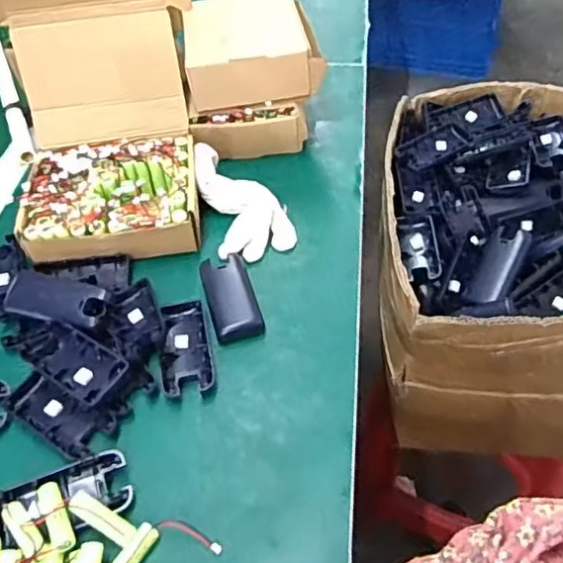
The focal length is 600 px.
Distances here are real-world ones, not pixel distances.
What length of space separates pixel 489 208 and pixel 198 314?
0.34 m

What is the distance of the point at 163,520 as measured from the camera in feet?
1.48

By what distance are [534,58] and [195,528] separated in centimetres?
209.2

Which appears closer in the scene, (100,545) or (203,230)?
(100,545)

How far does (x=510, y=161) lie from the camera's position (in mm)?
693

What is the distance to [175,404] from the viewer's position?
0.52 metres

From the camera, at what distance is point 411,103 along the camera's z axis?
0.75 meters

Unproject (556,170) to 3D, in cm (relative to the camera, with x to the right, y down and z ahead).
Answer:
(32.0, -13.0, 67.6)

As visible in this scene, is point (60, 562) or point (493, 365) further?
point (493, 365)

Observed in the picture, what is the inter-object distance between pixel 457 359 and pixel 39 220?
16.88 inches

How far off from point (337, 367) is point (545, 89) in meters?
0.49

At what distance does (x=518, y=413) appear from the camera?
662 millimetres

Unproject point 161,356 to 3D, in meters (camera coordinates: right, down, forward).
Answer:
(-0.102, 0.063, 0.527)

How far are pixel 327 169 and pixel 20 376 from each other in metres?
0.39

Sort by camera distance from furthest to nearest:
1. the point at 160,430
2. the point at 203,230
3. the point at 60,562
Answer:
the point at 203,230 → the point at 160,430 → the point at 60,562

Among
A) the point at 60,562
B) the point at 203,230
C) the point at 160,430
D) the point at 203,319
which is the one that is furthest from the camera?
the point at 203,230

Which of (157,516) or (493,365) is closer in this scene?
(157,516)

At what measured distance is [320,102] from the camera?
2.603ft

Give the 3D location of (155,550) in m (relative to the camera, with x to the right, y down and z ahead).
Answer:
(-0.088, 0.188, 0.440)

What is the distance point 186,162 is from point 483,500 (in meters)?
0.90

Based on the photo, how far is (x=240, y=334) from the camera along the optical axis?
547 mm

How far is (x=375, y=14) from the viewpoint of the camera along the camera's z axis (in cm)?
185.8

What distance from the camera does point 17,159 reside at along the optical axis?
0.73 m
